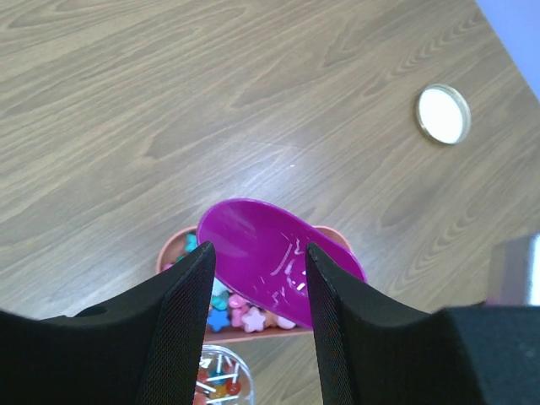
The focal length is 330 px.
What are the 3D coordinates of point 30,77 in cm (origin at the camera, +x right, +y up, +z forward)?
(-23.0, 12.3, 31.1)

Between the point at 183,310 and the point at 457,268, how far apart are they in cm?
42.2

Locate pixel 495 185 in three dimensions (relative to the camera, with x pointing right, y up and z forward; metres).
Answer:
(0.317, 0.030, 0.463)

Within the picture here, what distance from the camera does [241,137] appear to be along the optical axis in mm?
364

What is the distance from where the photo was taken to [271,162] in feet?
1.214

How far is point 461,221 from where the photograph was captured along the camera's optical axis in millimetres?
436

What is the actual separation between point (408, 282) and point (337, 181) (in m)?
0.150

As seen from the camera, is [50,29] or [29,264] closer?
[29,264]

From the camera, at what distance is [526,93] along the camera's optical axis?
0.513 metres

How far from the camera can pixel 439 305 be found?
1.330ft

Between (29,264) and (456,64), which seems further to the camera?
(456,64)

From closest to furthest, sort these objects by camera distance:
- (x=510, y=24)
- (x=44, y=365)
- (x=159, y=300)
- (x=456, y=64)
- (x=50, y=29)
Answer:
(x=44, y=365), (x=159, y=300), (x=50, y=29), (x=456, y=64), (x=510, y=24)

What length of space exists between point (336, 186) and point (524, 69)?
40.2cm

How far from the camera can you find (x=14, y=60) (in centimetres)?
31.0

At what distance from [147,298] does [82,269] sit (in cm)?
25.9

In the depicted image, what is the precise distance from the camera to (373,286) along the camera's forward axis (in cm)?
38.3

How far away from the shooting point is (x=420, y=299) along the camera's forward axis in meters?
0.399
